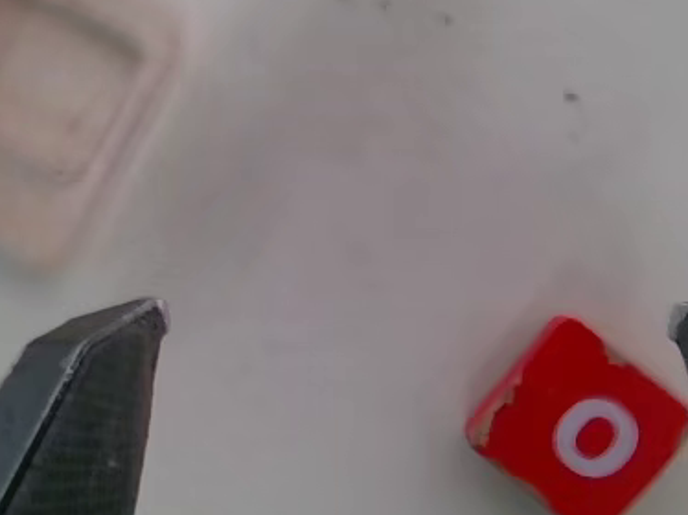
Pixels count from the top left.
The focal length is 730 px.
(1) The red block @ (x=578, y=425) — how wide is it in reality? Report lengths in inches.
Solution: Probably around 1.3 in.
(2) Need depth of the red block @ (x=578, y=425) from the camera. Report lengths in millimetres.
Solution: Depth: 136 mm.
